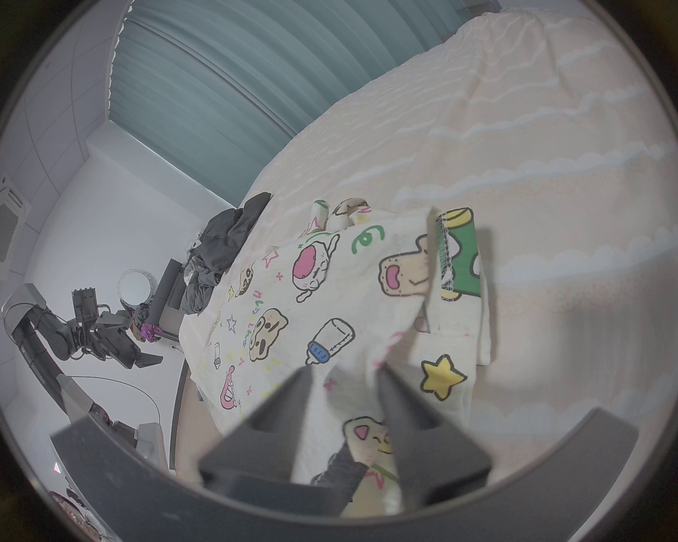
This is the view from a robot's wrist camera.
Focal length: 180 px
Is the surface at column 322, row 247 less than 21 cm out from the lens?
=> Yes
Guess how far the surface at column 185, row 365 is from the lens. Roughly is fine.
=> The surface at column 185, row 365 sits about 193 cm away.
distance from camera to the surface at column 420, row 378? Roughly is fine.
=> It's roughly 7 cm from the lens.
What's the camera depth reading for the surface at column 374, row 378? Roughly is fine.
=> Roughly 8 cm.
Quick one: the surface at column 414, row 179 nearer the lens than the surface at column 424, row 121?
=> Yes
Estimate depth: the surface at column 416, row 269. Roughly is fine.
=> Somewhere near 9 cm.
